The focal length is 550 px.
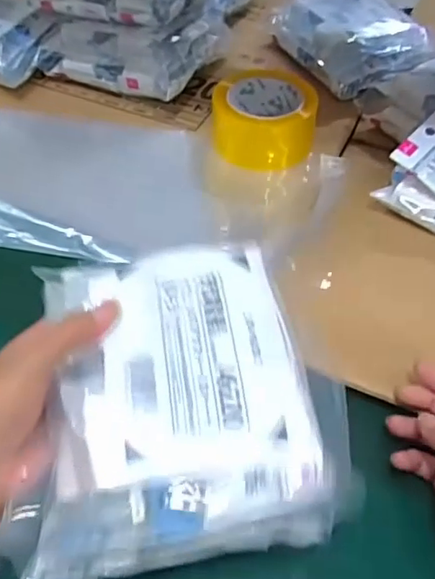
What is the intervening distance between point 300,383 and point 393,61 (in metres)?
0.491

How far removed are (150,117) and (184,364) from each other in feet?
1.351

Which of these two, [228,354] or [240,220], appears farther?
[240,220]

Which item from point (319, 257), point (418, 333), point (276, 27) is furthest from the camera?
point (276, 27)

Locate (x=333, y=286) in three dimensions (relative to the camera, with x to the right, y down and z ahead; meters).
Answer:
(0.104, -0.003, 0.498)

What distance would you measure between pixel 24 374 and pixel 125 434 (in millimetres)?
66

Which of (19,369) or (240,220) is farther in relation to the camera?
(240,220)

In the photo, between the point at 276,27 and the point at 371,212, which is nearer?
the point at 371,212

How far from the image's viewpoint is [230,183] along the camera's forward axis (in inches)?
24.70

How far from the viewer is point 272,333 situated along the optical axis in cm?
33.1

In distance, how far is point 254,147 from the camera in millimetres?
581

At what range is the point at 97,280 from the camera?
343 millimetres

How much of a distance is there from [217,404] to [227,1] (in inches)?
24.65

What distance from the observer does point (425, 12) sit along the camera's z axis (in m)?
0.831

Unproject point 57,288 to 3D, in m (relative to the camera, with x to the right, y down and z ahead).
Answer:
(-0.102, -0.001, 0.357)

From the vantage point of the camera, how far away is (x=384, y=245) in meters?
0.517

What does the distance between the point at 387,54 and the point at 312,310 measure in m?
0.357

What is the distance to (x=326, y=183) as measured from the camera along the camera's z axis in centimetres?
57.0

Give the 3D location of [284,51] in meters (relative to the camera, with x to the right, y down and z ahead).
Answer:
(0.088, -0.316, 0.720)

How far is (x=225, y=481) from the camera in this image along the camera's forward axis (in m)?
0.290

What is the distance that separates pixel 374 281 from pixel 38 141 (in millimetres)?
392

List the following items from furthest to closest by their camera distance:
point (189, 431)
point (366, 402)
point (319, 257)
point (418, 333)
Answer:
point (319, 257) > point (418, 333) > point (366, 402) > point (189, 431)

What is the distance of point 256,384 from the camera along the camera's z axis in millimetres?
309
